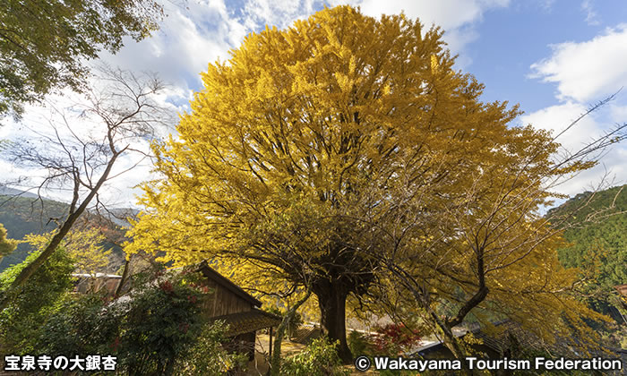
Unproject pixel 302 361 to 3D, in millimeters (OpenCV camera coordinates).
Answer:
(-246, 3804, 4879)

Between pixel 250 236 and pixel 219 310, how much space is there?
4736 mm

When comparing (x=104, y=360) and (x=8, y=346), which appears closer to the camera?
(x=104, y=360)

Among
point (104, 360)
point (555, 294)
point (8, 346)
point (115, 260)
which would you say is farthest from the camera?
point (115, 260)

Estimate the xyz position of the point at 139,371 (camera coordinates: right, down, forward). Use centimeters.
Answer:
(-332, 349, 423)

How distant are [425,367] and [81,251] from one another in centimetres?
2335

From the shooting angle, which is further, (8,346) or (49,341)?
(8,346)

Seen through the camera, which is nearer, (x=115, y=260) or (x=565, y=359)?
(x=565, y=359)

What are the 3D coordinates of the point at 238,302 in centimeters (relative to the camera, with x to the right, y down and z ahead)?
(-288, 439, 855)

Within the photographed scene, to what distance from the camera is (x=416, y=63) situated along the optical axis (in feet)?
19.6

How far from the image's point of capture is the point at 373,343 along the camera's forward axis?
9547 mm

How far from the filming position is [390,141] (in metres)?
5.36

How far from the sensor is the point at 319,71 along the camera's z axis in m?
6.21

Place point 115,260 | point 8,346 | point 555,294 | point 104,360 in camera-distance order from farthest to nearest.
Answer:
point 115,260, point 8,346, point 555,294, point 104,360

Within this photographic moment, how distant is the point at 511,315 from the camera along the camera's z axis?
4.90 m

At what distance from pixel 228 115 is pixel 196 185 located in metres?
1.82

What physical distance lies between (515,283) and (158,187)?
28.8 ft

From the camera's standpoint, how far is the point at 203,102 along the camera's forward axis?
21.7 feet

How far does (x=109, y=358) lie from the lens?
155 inches

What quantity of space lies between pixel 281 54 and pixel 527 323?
9124mm

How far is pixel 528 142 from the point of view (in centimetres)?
562

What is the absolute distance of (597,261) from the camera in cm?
579

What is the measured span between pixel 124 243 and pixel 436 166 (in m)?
8.28
